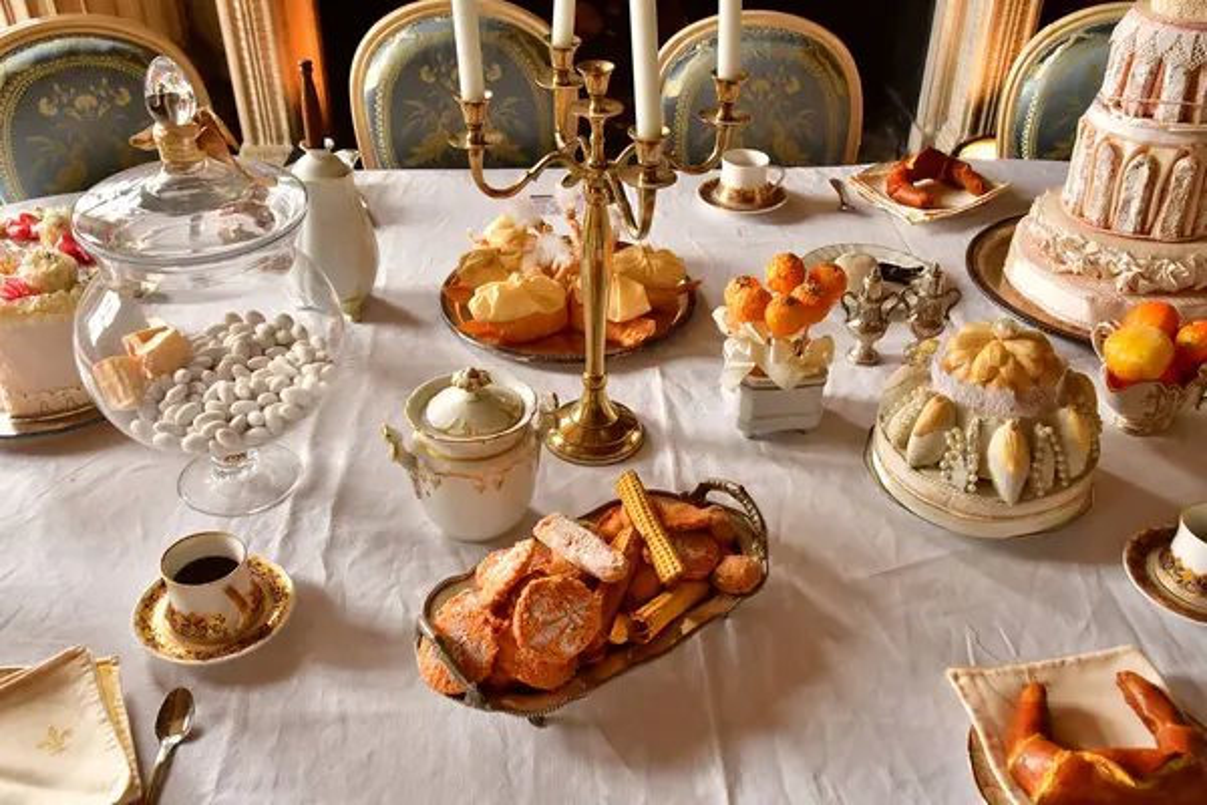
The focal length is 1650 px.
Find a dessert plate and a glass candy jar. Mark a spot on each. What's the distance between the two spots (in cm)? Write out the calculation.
Dessert plate: at (636, 651), depth ≈ 121.2 cm
Glass candy jar: at (206, 308), depth ≈ 134.7 cm
Gap in the image plane ≈ 43.5 cm
Depth gap = 134.7 - 121.2 = 13.5 cm
Distance = √(gap in the image plane² + depth gap²) = √(43.5² + 13.5²) = 45.5 cm
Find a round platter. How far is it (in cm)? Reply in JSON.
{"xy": [568, 337], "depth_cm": 160.8}
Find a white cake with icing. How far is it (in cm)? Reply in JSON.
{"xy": [988, 433], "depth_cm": 132.5}
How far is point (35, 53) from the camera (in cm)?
194.6
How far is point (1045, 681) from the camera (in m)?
1.205
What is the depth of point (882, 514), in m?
1.394
